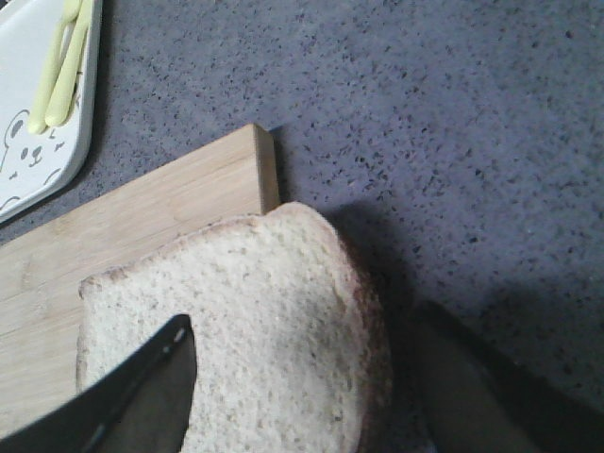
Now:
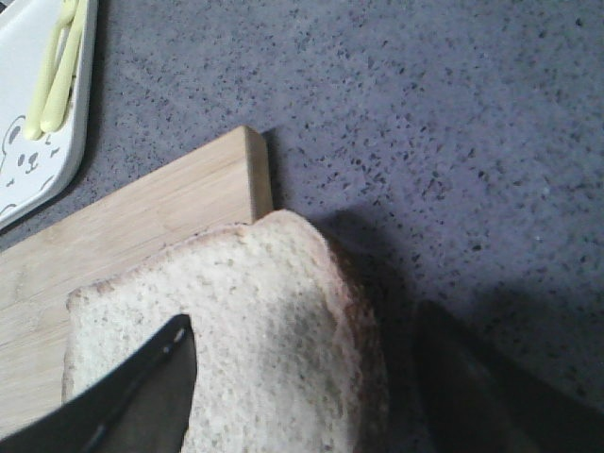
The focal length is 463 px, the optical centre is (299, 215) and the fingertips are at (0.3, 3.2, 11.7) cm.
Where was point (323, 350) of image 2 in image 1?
[333, 331]
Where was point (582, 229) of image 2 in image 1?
[570, 223]
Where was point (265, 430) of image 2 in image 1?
[278, 404]
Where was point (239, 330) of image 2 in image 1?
[252, 313]
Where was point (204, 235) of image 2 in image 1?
[217, 225]
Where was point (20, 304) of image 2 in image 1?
[27, 293]
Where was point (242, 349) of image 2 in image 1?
[255, 331]
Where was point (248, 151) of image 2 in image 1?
[257, 148]
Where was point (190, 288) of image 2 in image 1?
[204, 275]
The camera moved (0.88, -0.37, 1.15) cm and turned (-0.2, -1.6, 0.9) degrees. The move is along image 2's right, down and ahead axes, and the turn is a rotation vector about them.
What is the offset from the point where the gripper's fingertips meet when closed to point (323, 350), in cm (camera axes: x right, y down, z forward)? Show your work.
Match in image 1: (333, 331)
Lens distortion: small
With the camera's turn undone = (333, 331) rotated by (0.2, 1.6, -0.9) degrees = (348, 329)
Shift in x = 348 - 323 = 25 px
Pixels from centre = 348 - 299 = 49 px
Depth = (focal length · move right - pixels from centre · move ahead) / shift = (463 · 0.88 - 49 · 1.15) / 25 = (407.44 - 56.35) / 25 = 351.09 / 25 = 14.0 cm
Right of the camera = (x - centre x) · depth / focal length = (323 - 299) · 14.0 / 463 = 0.7 cm
Down from the camera = (y - centre y) · depth / focal length = (350 - 215) · 14.0 / 463 = 4.1 cm
Offset = (right, down, depth) - fingertips = (0.7, 4.1, 14.0) - (0.3, 3.2, 11.7) = (0.4, 0.9, 2.3) cm
Is that point where the fingertips would close? no
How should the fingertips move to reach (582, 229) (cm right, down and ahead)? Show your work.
Match in image 1: (570, 223)
Lens distortion: small
With the camera's turn undone = (570, 223) rotated by (0.2, 1.6, -0.9) degrees = (588, 217)
Shift in y = 217 - 229 = -12 px
Pixels from centre = 217 - 215 = 2 px
Depth = (focal length · move down - pixels from centre · move ahead) / shift = (463 · (-0.37) - 2 · 1.15) / (-12) = (-171.31 - 2.3) / (-12) = -173.61 / (-12) = 14.5 cm
Right of the camera = (x - centre x) · depth / focal length = (582 - 299) · 14.5 / 463 = 8.9 cm
Down from the camera = (y - centre y) · depth / focal length = (229 - 215) · 14.5 / 463 = 0.4 cm
Offset = (right, down, depth) - fingertips = (8.9, 0.4, 14.5) - (0.3, 3.2, 11.7) = (8.6, -2.8, 2.8) cm
Is that point where the fingertips would close? no
